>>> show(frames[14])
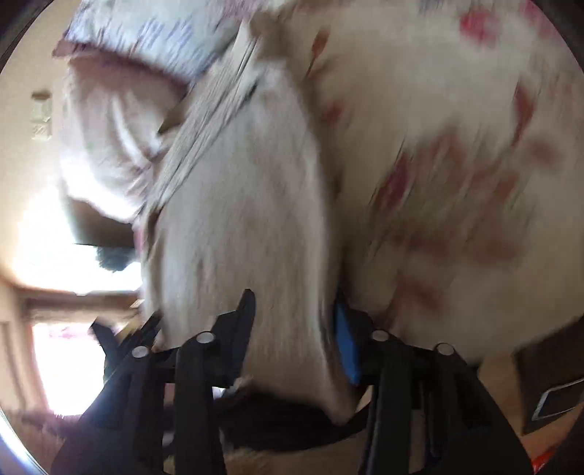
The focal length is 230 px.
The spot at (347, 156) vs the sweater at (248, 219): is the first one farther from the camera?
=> No
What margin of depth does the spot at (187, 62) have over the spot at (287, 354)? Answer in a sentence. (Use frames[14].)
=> The depth of the spot at (187, 62) exceeds that of the spot at (287, 354) by 0.159 m.
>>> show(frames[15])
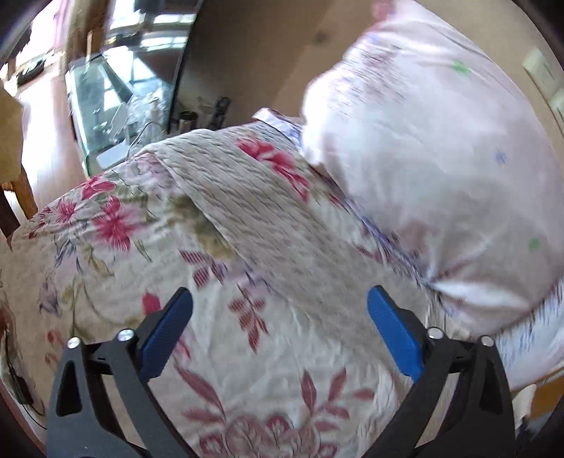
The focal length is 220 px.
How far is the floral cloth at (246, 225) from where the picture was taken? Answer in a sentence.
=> The floral cloth at (246, 225) has a depth from the camera of 0.207 m.
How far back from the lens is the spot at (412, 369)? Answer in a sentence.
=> The camera is separated from the spot at (412, 369) by 0.059 m.
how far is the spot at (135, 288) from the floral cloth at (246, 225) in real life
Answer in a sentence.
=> The Euclidean distance from the floral cloth at (246, 225) to the spot at (135, 288) measures 0.118 m.
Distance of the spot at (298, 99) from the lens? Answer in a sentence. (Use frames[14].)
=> The spot at (298, 99) sits 0.138 m from the camera.
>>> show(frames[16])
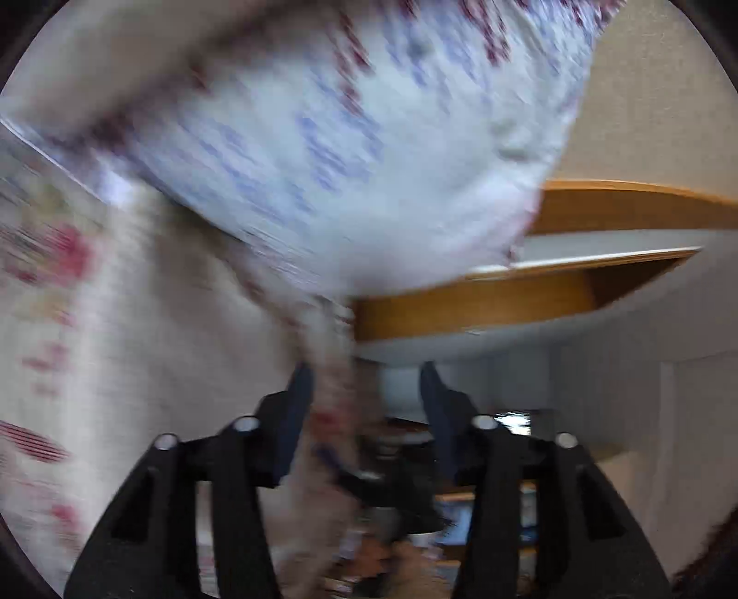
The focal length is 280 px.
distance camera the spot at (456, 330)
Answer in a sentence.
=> From where the picture was taken, the spot at (456, 330) is about 1.904 m away.
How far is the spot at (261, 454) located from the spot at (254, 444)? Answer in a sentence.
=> The distance separating the spot at (261, 454) and the spot at (254, 444) is roughly 0.004 m.
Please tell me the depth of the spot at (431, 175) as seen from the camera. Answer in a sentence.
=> In this image, the depth of the spot at (431, 175) is roughly 0.192 m.
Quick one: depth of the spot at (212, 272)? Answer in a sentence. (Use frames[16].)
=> Relative to the camera, the spot at (212, 272) sits at a depth of 0.219 m.
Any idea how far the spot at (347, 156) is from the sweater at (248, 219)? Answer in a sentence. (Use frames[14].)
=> Measured point to point, the spot at (347, 156) and the sweater at (248, 219) are 0.086 m apart.
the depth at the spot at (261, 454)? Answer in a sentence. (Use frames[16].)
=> The distance between the lens and the spot at (261, 454) is 0.070 m.
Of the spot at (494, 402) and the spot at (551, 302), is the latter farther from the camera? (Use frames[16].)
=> No
